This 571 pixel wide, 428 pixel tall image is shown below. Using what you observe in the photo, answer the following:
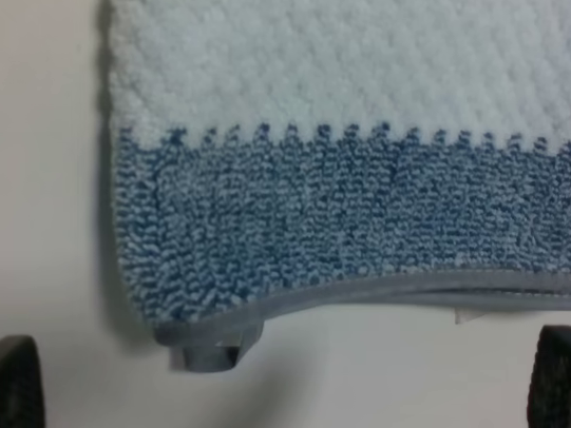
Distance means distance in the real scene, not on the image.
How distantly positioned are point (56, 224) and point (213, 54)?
5.7 cm

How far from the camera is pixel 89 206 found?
0.157 meters

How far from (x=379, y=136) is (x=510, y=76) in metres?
0.040

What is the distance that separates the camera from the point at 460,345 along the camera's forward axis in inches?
8.88

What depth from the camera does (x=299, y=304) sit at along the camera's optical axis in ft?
0.547

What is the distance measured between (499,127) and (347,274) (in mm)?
59

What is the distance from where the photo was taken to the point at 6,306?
15.6 centimetres

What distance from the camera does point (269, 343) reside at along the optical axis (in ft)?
0.630

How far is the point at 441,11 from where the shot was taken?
16.2 cm

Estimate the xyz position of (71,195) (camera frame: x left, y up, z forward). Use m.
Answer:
(0.052, 0.005, 0.154)

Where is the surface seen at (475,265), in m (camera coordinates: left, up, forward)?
(-0.055, -0.015, 0.189)

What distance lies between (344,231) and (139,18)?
0.076m

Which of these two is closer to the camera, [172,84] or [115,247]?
[172,84]

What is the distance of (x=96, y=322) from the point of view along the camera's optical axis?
0.549 ft

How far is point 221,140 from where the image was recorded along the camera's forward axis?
0.149m

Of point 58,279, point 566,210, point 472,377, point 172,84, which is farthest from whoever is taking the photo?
point 472,377

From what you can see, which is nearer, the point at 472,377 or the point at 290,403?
the point at 290,403

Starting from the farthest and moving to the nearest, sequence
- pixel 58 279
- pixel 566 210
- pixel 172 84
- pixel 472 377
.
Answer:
pixel 472 377 → pixel 566 210 → pixel 58 279 → pixel 172 84

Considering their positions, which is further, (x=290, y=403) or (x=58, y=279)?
(x=290, y=403)

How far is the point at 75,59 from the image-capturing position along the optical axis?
14.5 cm

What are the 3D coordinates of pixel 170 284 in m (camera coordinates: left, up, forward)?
(0.026, -0.016, 0.145)

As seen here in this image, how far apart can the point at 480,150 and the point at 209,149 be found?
0.260ft

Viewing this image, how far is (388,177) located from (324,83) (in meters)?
0.033
